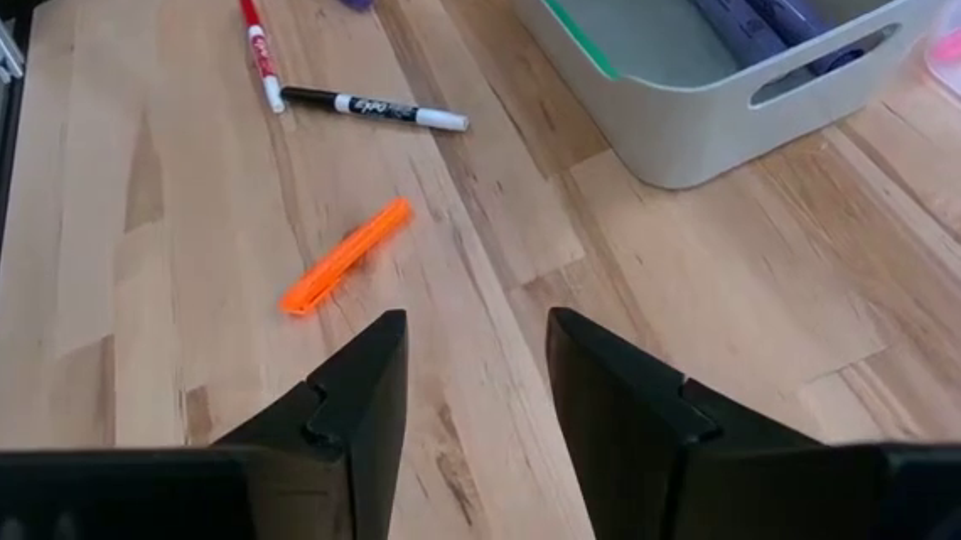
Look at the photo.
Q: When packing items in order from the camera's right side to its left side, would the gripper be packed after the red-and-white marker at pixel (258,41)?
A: No
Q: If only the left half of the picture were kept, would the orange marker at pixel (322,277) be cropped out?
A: No
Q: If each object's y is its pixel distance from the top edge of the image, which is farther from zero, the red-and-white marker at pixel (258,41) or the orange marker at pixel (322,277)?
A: The orange marker
